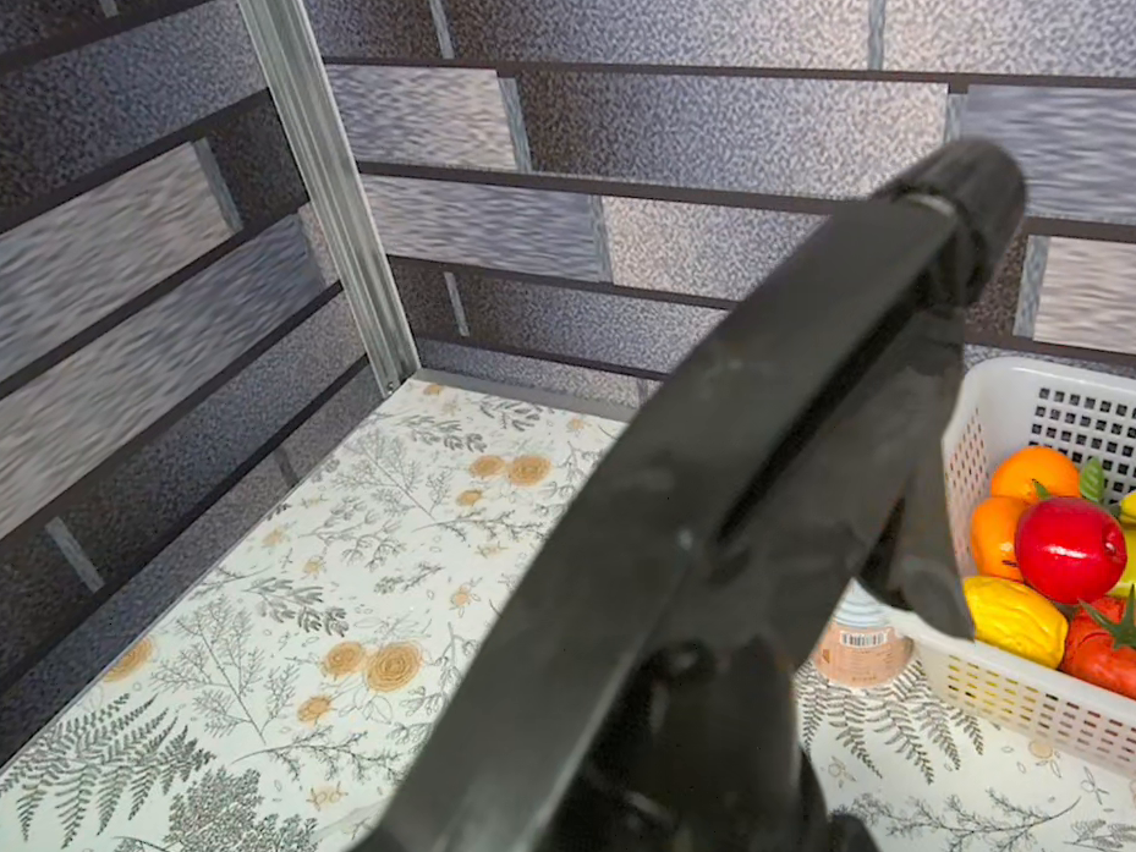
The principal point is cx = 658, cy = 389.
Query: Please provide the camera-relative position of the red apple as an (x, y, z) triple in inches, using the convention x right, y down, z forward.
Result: (9.0, 3.1, 19.2)
